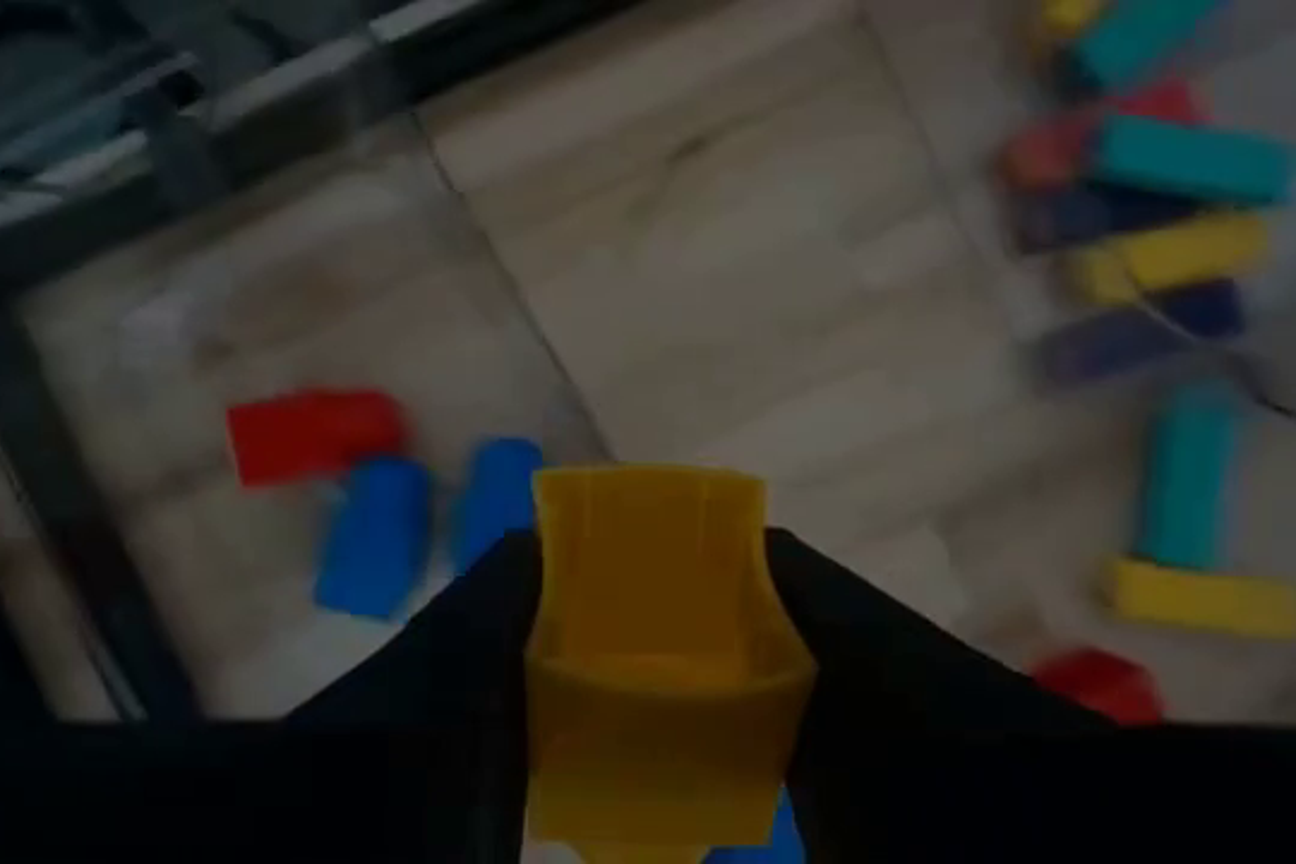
1. Which side of the chunky yellow block seen at (x=1201, y=250), right or left in the camera view, faces away from the chunky red block seen at (x=310, y=430)?
A) right
B) left
A)
2. In the camera image, is it false that the chunky red block seen at (x=310, y=430) isn't on the chunky yellow block seen at (x=1201, y=250)'s left?
A) yes
B) no
A)
3. If you crop this photo a little at a time from the top edge, which of the small yellow block seen at (x=1244, y=608) or the chunky red block seen at (x=310, y=430) gets cut off first?
A) the chunky red block
B) the small yellow block
A)
